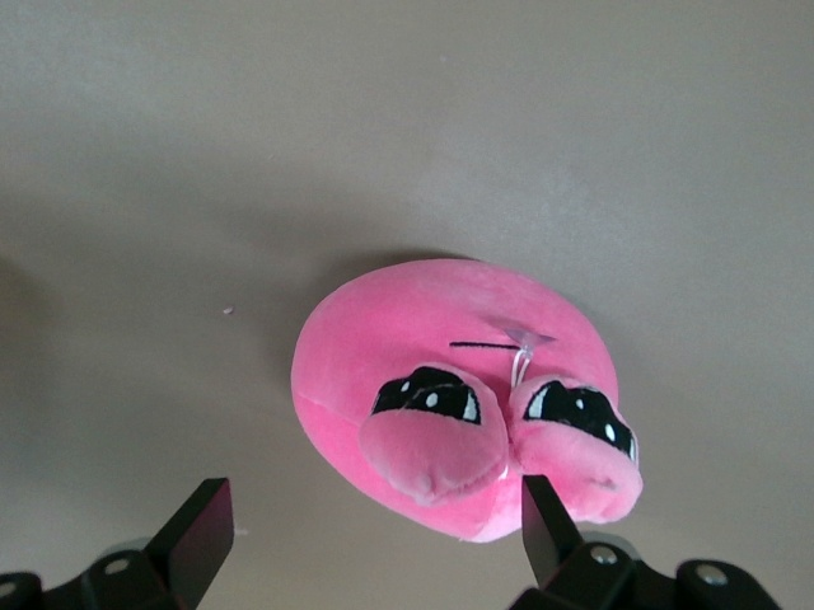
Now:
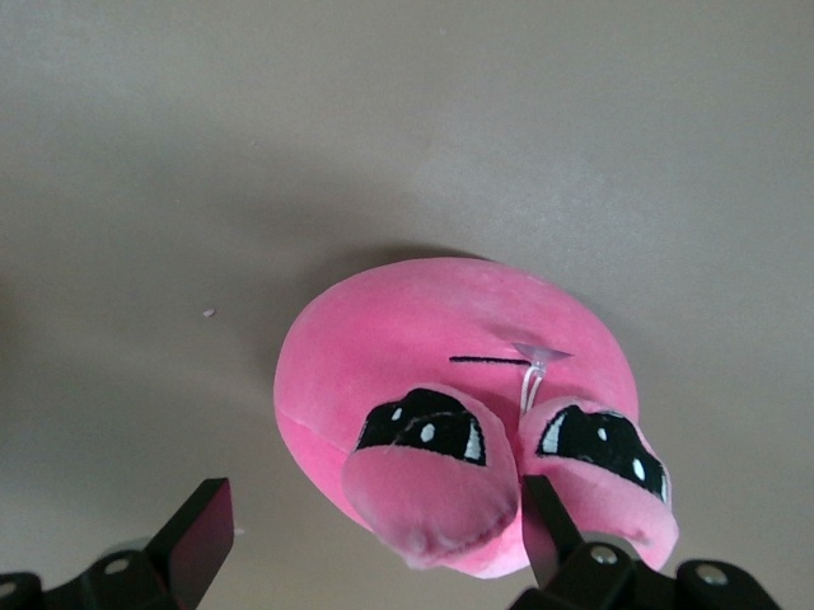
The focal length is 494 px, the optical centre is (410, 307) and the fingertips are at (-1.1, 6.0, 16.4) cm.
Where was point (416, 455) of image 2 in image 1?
[423, 416]
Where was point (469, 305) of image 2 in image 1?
[467, 299]
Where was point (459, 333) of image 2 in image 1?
[458, 322]
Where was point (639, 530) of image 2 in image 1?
[608, 478]
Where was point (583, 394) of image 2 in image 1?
[565, 373]
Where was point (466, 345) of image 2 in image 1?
[464, 332]
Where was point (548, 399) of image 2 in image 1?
[535, 376]
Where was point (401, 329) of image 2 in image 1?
[407, 319]
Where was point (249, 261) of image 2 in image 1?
[265, 263]
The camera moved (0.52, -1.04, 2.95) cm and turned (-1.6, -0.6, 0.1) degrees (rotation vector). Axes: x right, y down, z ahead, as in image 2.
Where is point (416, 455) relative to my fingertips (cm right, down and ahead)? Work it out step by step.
In image 1: (423, 416)
Lens distortion: small
Corrected for the turn = (423, 416) rotated by (1.6, 0.6, -0.1) degrees = (428, 402)
Disparity in y = 402 − 455 = -53 px
Pixels from centre = 402 − 307 = 95 px
Depth = (focal length × move down − pixels from centre × move ahead) ÷ disparity = (494 × (-1.04) − 95 × 2.95) ÷ (-53) = (-513.76 − 280.25) ÷ (-53) = -794.01 ÷ (-53) = 15.0 cm
Right of the camera = (x − centre x) × depth ÷ focal length = (416 − 410) × 15.0 ÷ 494 = 0.2 cm
Down from the camera = (y − centre y) × depth ÷ focal length = (455 − 307) × 15.0 ÷ 494 = 4.5 cm
From the fingertips = (right, down, depth) − fingertips = (0.2, 4.5, 15.0) − (-1.1, 6.0, 16.4) = (1.3, -1.5, -1.4) cm
Between the fingers? maybe
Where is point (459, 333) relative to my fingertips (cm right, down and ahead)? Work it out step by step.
In image 1: (458, 322)
Lens distortion: small
Corrected for the turn = (458, 322) rotated by (1.6, 0.6, -0.1) degrees = (463, 308)
Disparity in y = 308 − 333 = -25 px
Pixels from centre = 308 − 307 = 1 px
Depth = (focal length × move down − pixels from centre × move ahead) ÷ disparity = (494 × (-1.04) − 1 × 2.95) ÷ (-25) = (-513.76 − 2.95) ÷ (-25) = -516.71 ÷ (-25) = 20.7 cm
Right of the camera = (x − centre x) × depth ÷ focal length = (459 − 410) × 20.7 ÷ 494 = 2.1 cm
Down from the camera = (y − centre y) × depth ÷ focal length = (333 − 307) × 20.7 ÷ 494 = 1.1 cm
From the fingertips = (right, down, depth) − fingertips = (2.1, 1.1, 20.7) − (-1.1, 6.0, 16.4) = (3.2, -4.9, 4.3) cm
Between the fingers? no
